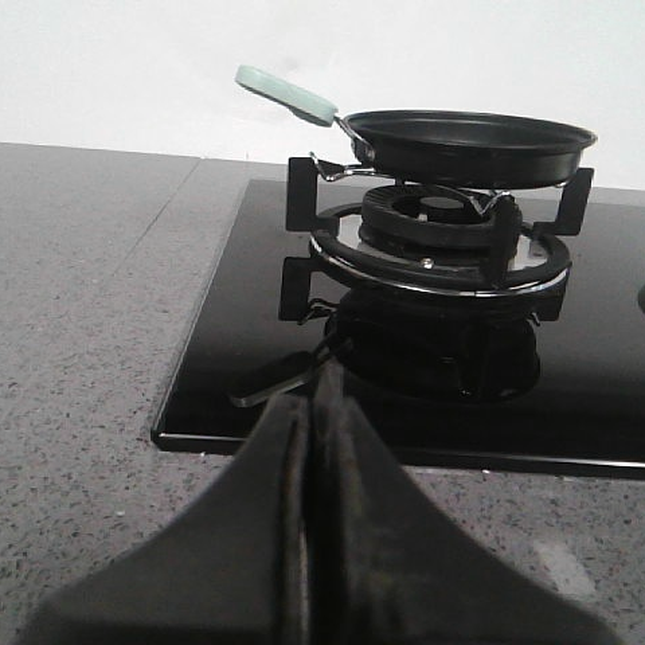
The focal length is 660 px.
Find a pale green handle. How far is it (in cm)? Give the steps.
Location: (308, 106)
Endpoints: (236, 72), (334, 118)
Apparent size = sqrt((334 - 236)^2 + (118 - 72)^2) = 108 px
Actual size ≈ 6.3 cm
Depth = focal length * actual size / apparent size = 660 * 6.3 / 108 = 38.5 cm
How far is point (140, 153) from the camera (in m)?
0.71
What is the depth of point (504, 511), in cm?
23.1
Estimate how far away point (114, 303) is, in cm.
36.5
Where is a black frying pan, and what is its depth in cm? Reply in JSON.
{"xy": [454, 148], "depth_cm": 37.3}
